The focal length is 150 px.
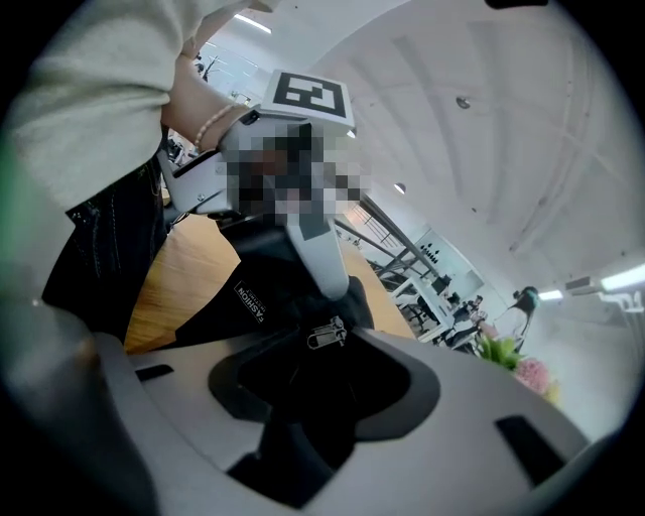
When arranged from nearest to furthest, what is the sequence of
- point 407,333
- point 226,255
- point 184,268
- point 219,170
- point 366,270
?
point 219,170 < point 184,268 < point 226,255 < point 407,333 < point 366,270

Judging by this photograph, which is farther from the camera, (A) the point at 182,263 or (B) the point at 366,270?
(B) the point at 366,270

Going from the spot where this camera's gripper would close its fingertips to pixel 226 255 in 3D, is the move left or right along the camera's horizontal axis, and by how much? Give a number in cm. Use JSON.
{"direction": "left", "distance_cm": 18.2}

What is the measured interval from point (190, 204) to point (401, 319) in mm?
707

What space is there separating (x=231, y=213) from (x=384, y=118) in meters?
5.679

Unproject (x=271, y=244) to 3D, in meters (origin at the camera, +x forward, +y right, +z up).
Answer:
(0.127, -0.045, 0.009)

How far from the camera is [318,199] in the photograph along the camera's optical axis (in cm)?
10.8

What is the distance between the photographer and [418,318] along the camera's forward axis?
290.9 centimetres

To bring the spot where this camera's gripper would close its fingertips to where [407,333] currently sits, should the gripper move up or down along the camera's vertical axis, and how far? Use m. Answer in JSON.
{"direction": "down", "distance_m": 0.253}

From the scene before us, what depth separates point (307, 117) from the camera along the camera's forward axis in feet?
0.305

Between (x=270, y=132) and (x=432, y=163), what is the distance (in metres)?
5.916

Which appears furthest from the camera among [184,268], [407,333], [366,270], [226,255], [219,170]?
[366,270]

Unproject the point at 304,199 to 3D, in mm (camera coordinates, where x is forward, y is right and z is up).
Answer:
(107, -14, 41)

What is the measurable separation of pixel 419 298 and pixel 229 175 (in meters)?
3.483

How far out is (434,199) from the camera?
16.924 ft

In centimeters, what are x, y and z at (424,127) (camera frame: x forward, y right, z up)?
(281.0, 260.7, 331.1)

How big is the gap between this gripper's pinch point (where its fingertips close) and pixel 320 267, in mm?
45

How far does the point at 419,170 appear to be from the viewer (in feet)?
15.625

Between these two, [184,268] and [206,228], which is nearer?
[184,268]

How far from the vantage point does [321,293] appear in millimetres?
123

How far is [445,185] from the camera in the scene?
4243mm

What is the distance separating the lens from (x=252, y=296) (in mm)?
118

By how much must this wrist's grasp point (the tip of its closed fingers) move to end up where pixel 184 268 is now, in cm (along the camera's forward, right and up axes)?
(8.2, -21.0, 3.2)

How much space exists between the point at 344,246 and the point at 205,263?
0.623m

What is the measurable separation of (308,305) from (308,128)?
0.138 m

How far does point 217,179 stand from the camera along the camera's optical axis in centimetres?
10.3

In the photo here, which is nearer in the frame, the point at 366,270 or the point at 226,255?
the point at 226,255
